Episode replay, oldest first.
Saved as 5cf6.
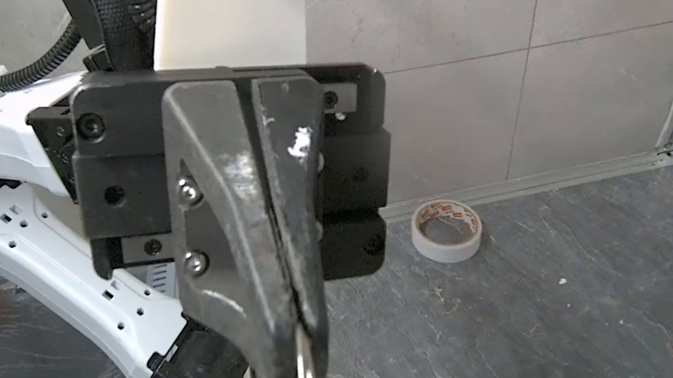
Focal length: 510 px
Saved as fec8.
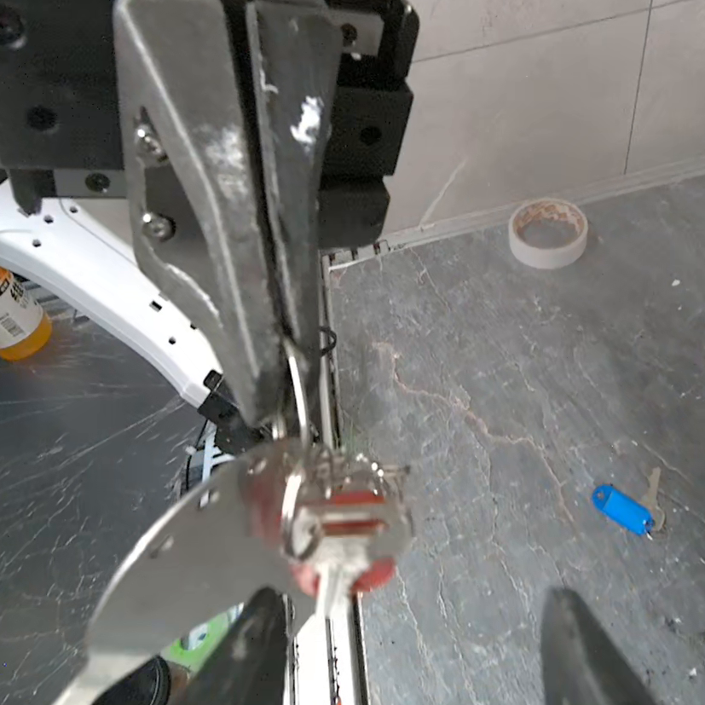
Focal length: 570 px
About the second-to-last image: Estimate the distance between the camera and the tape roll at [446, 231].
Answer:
It's roughly 69.6 cm from the lens.
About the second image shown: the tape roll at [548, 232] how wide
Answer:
9.3 cm wide.
